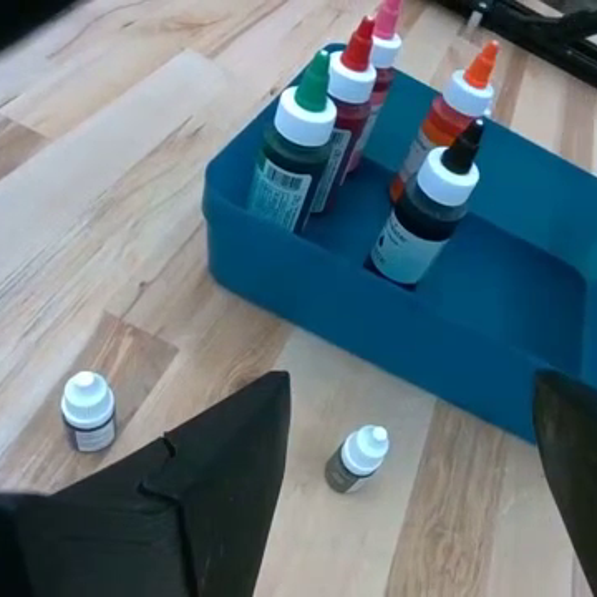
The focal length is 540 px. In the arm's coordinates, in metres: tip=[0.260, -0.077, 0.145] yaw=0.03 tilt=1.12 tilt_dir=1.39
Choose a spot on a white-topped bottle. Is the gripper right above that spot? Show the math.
White-topped bottle: pixel (354, 463)
Where the gripper would land: (246, 583)
Gap right in the image ≈ 0.032 m
Gap up in the image ≈ 0.043 m
Image right, in the arm's axes = (cos(yaw), sin(yaw)) = (cos(0.03), sin(0.03)) = (1.000, 0.030)
Image up, in the arm's axes = (-sin(yaw), cos(yaw)) = (-0.030, 1.000)
Move = gap right * image right + gap up * image up = 0.032 * (1.000, 0.030) + 0.043 * (-0.030, 1.000) = (0.031, 0.044) m
Target = tip + move = (0.260, -0.077) + (0.031, 0.044) = (0.291, -0.033) m
Distance to move = sqrt(0.031^2 + 0.044^2) = 0.054 m
Lined up (within 0.02 m)? 0.054 >= 0.02, so no
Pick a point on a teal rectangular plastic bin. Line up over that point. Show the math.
Teal rectangular plastic bin: pixel (538, 297)
Where the gripper would land: (246, 583)
Gap right in the image ≈ 0.178 m
Gap up in the image ≈ 0.201 m
Image right, in the arm's axes = (cos(yaw), sin(yaw)) = (cos(0.03), sin(0.03)) = (1.000, 0.030)
Image up, in the arm's axes = (-sin(yaw), cos(yaw)) = (-0.030, 1.000)
Move = gap right * image right + gap up * image up = 0.178 * (1.000, 0.030) + 0.201 * (-0.030, 1.000) = (0.172, 0.206) m
Target = tip + move = (0.260, -0.077) + (0.172, 0.206) = (0.432, 0.129) m
Distance to move = sqrt(0.172^2 + 0.206^2) = 0.268 m
Lined up to begin with (within 0.02 m)? 0.268 >= 0.02, so no
